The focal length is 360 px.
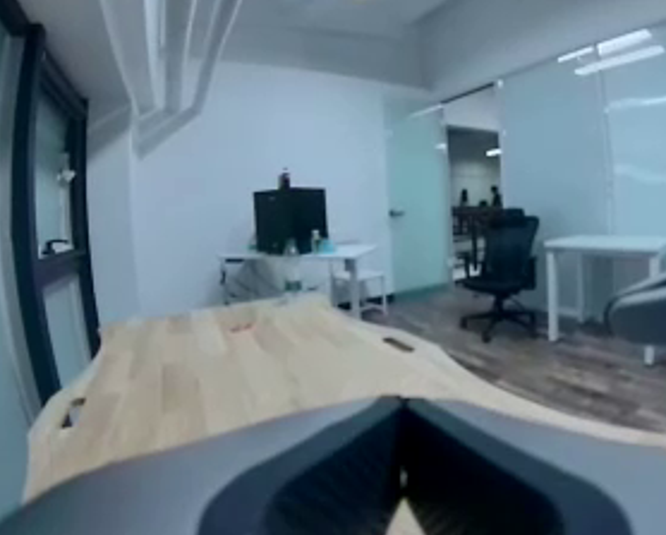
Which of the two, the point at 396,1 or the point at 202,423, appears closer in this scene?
the point at 202,423

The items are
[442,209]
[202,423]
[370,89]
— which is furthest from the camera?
[442,209]

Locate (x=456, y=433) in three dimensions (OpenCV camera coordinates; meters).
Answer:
(0.031, 0.044, 0.088)

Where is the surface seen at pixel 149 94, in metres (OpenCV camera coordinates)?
(-1.460, -1.283, 2.525)

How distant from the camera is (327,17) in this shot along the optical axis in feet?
11.48

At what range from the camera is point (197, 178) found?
3181 mm

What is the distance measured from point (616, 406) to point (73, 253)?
3.05 metres

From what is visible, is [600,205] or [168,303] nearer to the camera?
[600,205]

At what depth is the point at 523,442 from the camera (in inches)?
2.95

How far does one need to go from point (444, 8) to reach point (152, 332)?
181.54 inches

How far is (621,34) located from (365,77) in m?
2.69

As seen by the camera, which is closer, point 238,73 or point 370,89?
point 238,73

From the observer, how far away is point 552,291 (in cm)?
247.2

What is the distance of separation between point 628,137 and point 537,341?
1840 millimetres

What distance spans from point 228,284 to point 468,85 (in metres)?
3.30

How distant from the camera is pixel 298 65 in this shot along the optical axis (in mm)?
3447

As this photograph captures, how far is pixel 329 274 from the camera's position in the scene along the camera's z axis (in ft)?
12.19

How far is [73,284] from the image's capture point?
1.93 m

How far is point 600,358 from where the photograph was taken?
2.11m

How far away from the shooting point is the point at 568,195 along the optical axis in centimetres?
278.1

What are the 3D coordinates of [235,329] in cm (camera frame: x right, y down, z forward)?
(-28.6, 18.5, 107.6)

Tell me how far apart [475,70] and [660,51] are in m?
2.00

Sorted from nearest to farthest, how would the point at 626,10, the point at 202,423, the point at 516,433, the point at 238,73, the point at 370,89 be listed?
1. the point at 516,433
2. the point at 202,423
3. the point at 626,10
4. the point at 238,73
5. the point at 370,89
